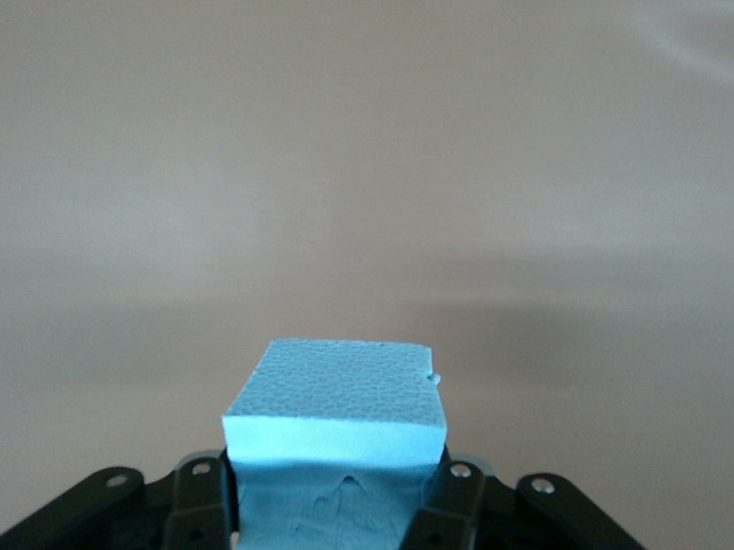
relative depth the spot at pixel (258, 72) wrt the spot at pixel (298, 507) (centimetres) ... 29
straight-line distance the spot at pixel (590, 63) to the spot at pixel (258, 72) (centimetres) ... 31
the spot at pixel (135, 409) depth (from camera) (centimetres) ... 42
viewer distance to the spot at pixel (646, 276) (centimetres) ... 43
